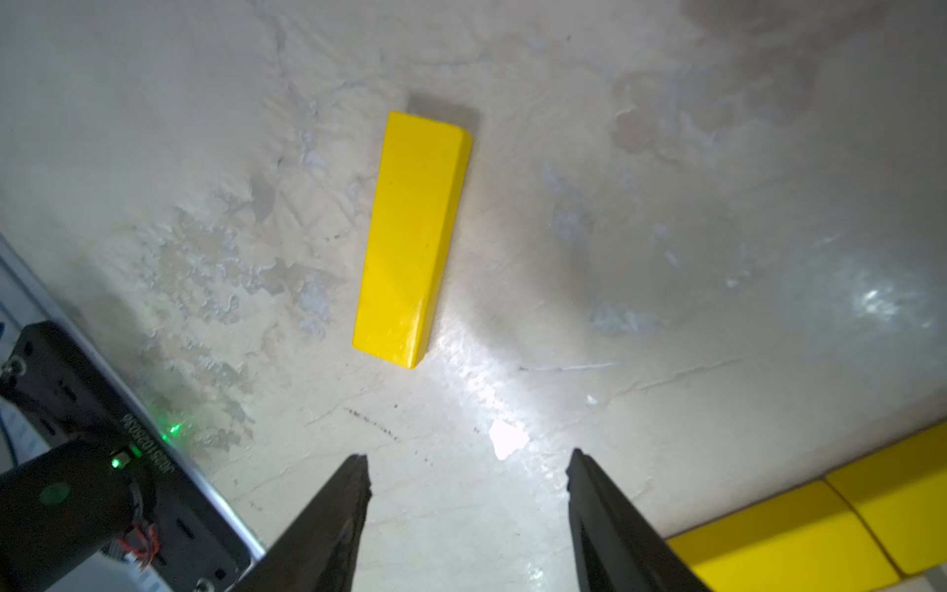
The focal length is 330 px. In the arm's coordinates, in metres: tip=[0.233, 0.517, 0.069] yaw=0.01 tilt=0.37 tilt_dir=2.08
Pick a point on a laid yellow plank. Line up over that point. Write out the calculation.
Laid yellow plank: at (425, 151)
Where the gripper would land: (492, 396)
Gap right in the image ≈ -0.024 m
Gap up in the image ≈ 0.094 m
Image right, in the arm's axes = (cos(yaw), sin(yaw)) = (cos(0.01), sin(0.01)) = (1.000, 0.010)
Image up, in the arm's axes = (-sin(yaw), cos(yaw)) = (-0.010, 1.000)
Move = gap right × image right + gap up × image up = -0.024 × (1.000, 0.010) + 0.094 × (-0.010, 1.000) = (-0.025, 0.094) m
Goal = tip + move = (0.233, 0.517) + (-0.025, 0.094) = (0.208, 0.611) m
Length of the move = √((-0.025)² + 0.094²) = 0.097 m
Already lined up (within 0.02 m)? 0.097 ≥ 0.02, so no
